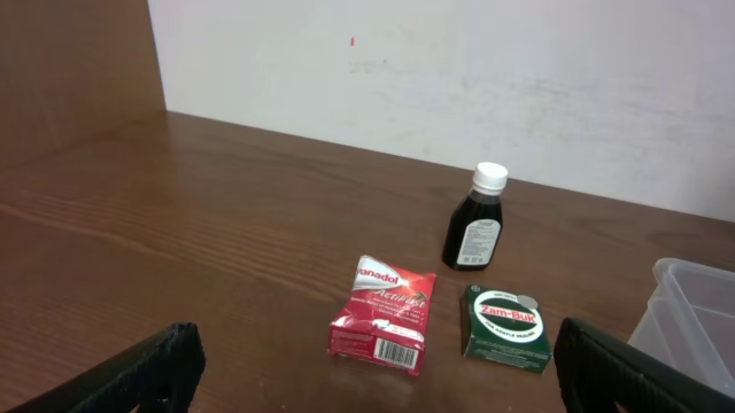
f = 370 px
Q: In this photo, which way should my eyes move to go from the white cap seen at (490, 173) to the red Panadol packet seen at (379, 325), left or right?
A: left
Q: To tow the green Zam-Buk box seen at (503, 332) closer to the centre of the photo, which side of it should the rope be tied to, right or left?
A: left
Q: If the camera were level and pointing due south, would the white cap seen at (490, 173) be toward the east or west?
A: west
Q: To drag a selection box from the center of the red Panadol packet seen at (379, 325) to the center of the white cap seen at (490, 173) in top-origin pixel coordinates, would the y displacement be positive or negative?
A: negative
